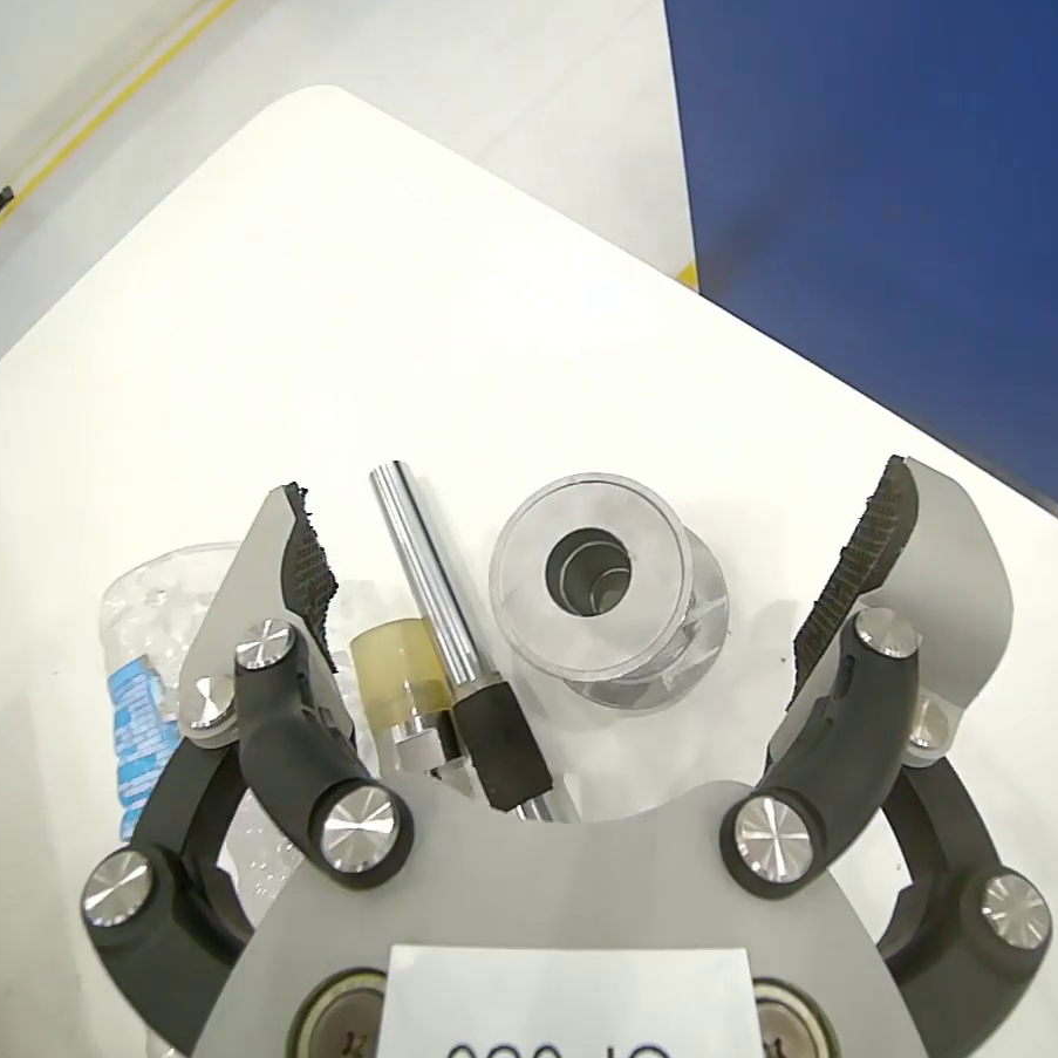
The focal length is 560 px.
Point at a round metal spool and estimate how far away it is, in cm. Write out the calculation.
Location: (653, 633)
Edge pixels: (563, 679), (660, 498)
Size in the image = √((660 − 563)² + (679 − 498)²) = 205 px
Actual size ≈ 4.2 cm
Distance = focal length × actual size / size in the image = 560 × 4.2 / 205 = 11.5 cm
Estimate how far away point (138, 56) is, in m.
2.13
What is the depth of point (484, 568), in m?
0.19
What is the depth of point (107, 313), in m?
0.32
